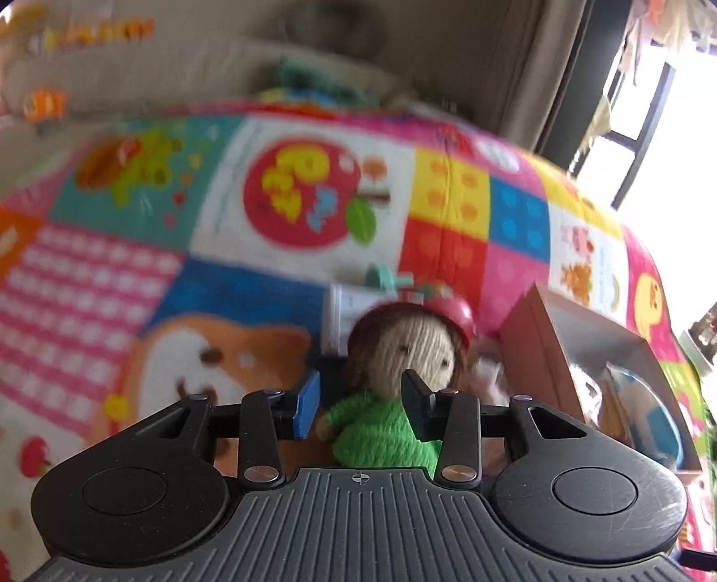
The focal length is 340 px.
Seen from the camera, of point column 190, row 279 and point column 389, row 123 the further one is point column 389, row 123.
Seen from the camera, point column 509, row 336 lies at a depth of 30.2 cm.
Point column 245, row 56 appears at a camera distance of 75.9 cm.
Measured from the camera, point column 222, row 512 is 4.8 cm away.
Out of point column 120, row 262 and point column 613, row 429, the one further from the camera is point column 120, row 262.
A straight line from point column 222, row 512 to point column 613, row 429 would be 29.9 cm long.
